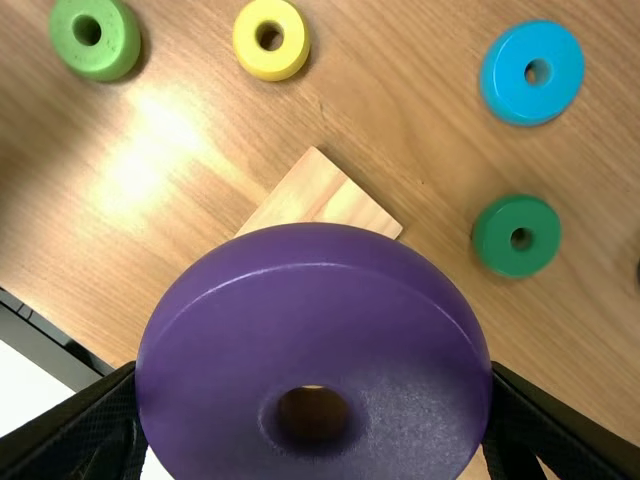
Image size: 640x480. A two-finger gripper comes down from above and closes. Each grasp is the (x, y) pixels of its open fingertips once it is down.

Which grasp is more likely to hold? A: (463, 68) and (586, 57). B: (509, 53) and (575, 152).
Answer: A

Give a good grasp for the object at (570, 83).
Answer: [[505, 12], [540, 139]]

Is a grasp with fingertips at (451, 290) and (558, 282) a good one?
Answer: No

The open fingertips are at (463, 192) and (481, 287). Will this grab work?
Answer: No

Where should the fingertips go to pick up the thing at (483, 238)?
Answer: [[486, 283], [534, 181]]

